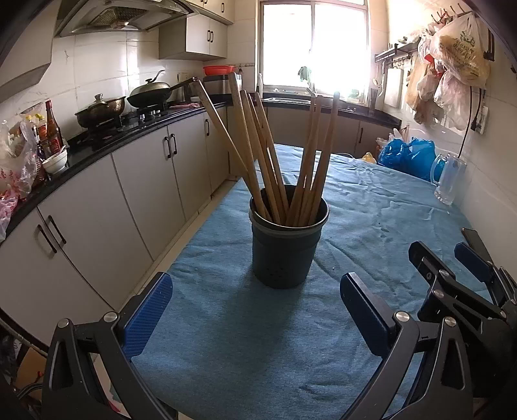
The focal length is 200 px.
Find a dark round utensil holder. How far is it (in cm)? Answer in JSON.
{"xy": [286, 249], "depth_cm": 18.5}
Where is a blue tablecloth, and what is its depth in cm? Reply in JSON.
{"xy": [245, 339], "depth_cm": 17.6}
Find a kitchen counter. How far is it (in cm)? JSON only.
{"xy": [107, 142], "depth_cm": 63.4}
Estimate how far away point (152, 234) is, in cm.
99.8
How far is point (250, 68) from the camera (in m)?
1.675
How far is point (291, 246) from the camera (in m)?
0.182
